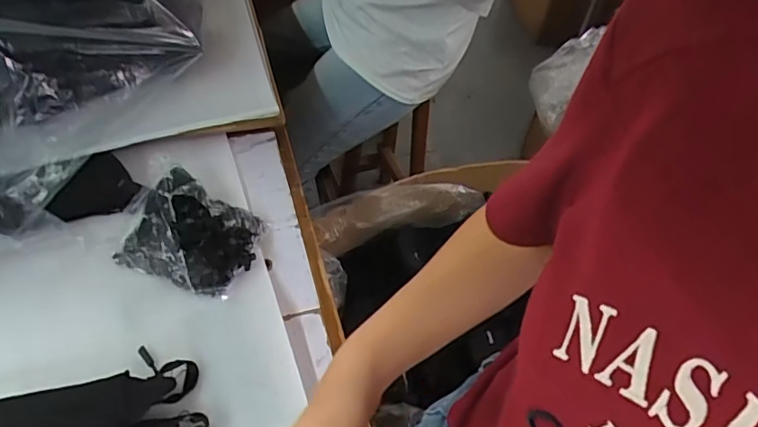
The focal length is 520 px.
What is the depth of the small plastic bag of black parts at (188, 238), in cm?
64.5
